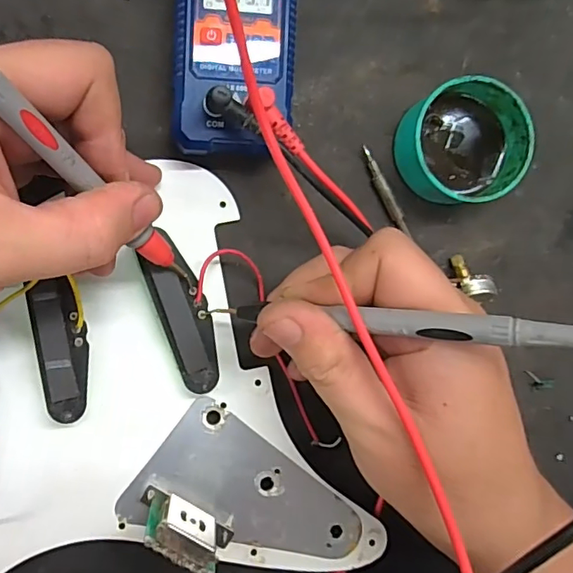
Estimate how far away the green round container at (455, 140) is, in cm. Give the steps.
Endpoints: (393, 140), (535, 140)
Actual size: about 7.3 cm
Size in the image = 535 - 393 = 142 px
Focal length: about 500 px
Distance from the camera = focal length * actual size / size in the image = 500 * 7.3 / 142 = 25.7 cm
